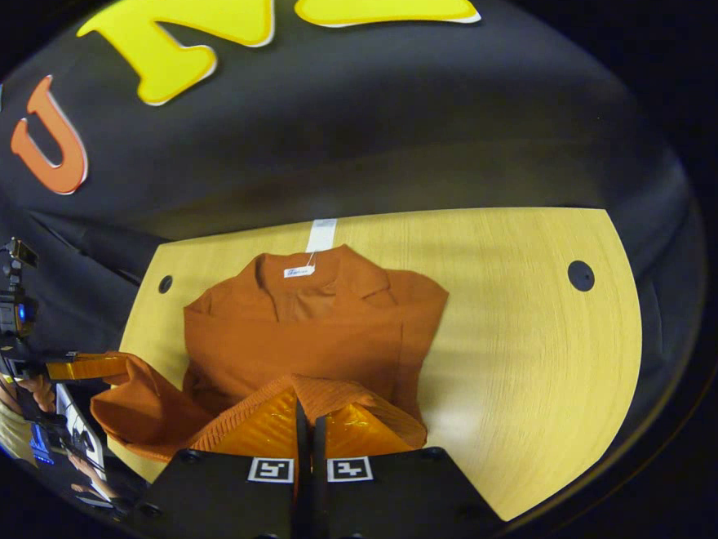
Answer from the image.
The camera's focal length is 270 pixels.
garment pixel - (311, 335)
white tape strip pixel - (322, 235)
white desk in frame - No
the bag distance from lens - Bag not found
